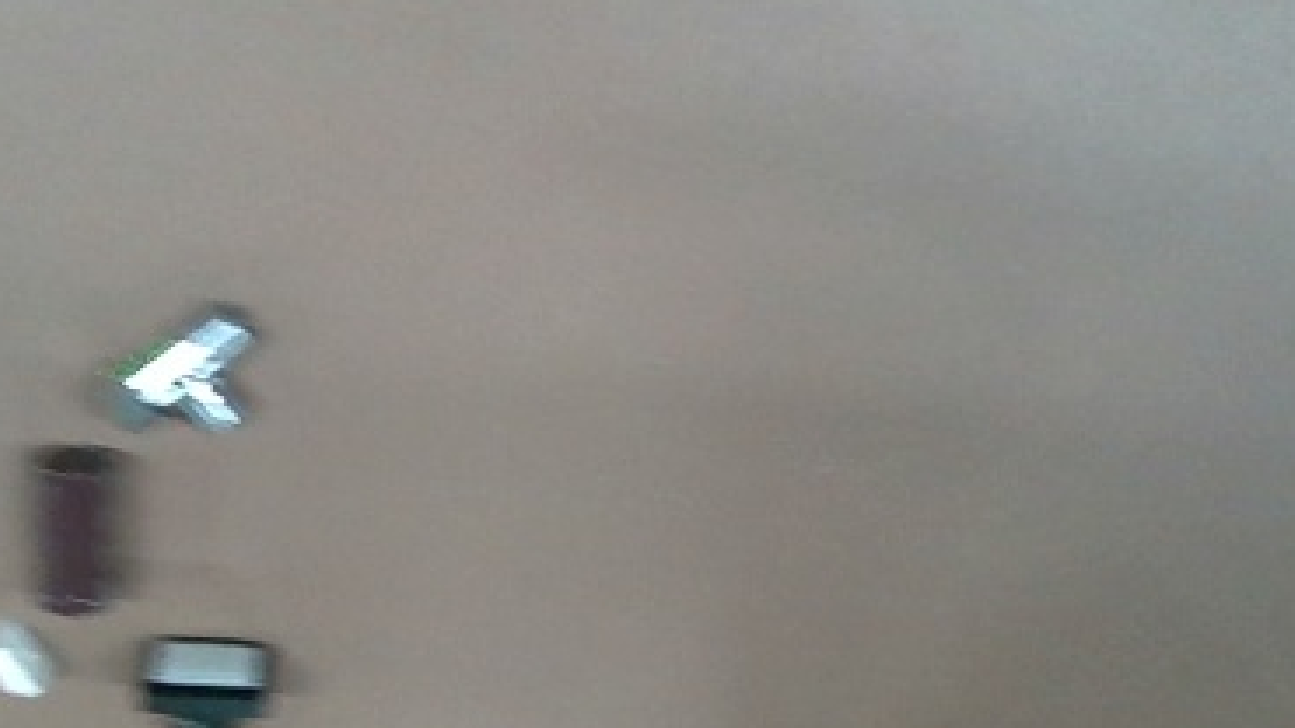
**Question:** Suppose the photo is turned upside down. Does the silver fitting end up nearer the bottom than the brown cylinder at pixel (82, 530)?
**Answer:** yes

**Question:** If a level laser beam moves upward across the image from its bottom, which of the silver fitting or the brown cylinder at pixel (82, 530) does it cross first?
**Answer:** the brown cylinder

